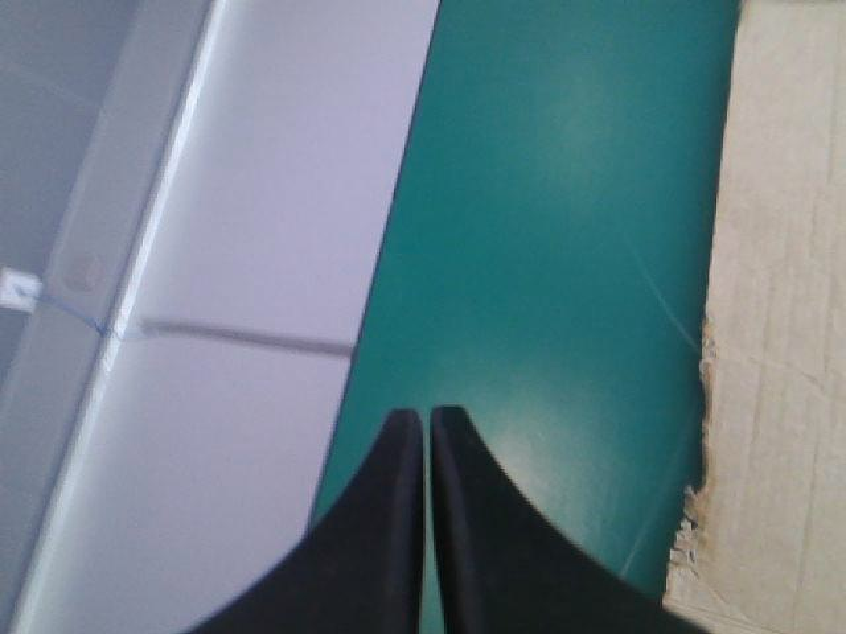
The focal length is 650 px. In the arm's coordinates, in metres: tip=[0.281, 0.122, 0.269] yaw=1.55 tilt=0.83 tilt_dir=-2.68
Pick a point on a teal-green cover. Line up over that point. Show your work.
Teal-green cover: at (536, 303)
Going straight down, the gripper lands at: (631, 488)
Offset right in the picture ≈ -0.034 m
Offset up in the picture ≈ 0.090 m
Picture right, in the arm's axes = (cos(yaw), sin(yaw)) = (cos(1.55), sin(1.55)) = (0.021, 1.000)
Picture up, in the arm's axes = (-sin(yaw), cos(yaw)) = (-1.000, 0.021)
Move = offset right × picture right + offset up × picture up = -0.034 × (0.021, 1.000) + 0.090 × (-1.000, 0.021) = (-0.091, -0.032) m
New position = tip + move = (0.281, 0.122) + (-0.091, -0.032) = (0.190, 0.090) m
Length of the move = √((-0.091)² + (-0.032)²) = 0.096 m
Lined up before moving (within 0.02 m)? 0.096 ≥ 0.02, so no
